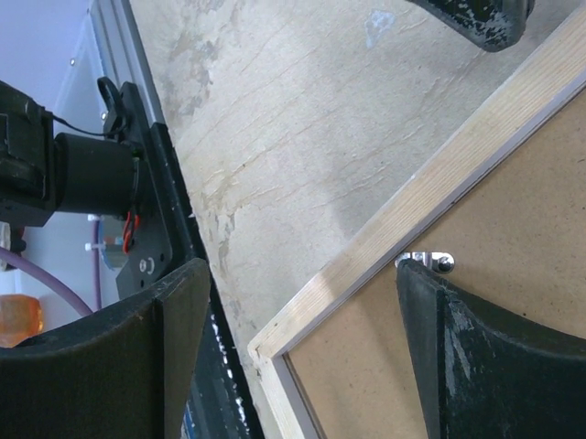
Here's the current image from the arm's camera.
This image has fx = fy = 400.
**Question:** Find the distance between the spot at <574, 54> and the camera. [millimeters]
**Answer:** 109 mm

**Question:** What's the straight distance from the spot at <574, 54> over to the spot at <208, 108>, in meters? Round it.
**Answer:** 0.23 m

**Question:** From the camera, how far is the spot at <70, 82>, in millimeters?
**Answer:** 550 mm

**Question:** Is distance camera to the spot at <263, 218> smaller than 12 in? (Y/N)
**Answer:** Y

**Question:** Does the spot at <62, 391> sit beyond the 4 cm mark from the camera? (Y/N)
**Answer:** Y

